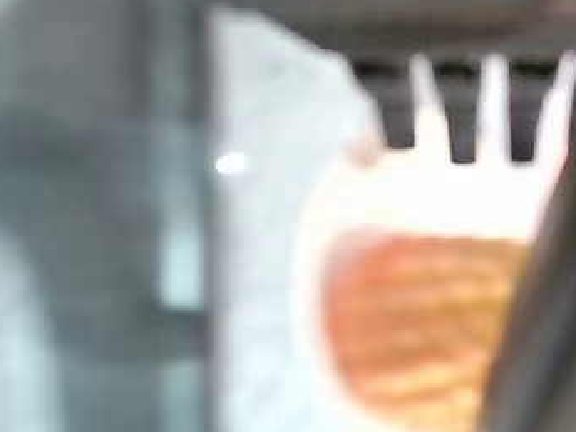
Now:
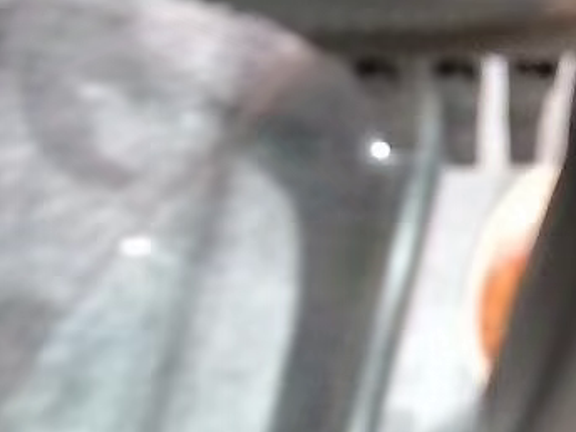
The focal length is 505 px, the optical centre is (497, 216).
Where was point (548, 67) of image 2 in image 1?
on the gripper
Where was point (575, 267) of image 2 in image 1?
on the gripper
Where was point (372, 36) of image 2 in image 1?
on the gripper
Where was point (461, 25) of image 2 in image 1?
on the gripper
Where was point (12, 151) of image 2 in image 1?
out of view
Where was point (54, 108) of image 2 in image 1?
out of view
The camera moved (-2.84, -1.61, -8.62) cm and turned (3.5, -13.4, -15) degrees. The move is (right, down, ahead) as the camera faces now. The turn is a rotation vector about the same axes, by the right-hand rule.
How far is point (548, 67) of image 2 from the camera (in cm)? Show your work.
Match in image 1: it moves with the camera, so can't triangulate
Depth by eye ≈ 9.8 cm
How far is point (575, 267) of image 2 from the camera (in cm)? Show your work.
Match in image 1: it moves with the camera, so can't triangulate
Depth by eye ≈ 6.8 cm
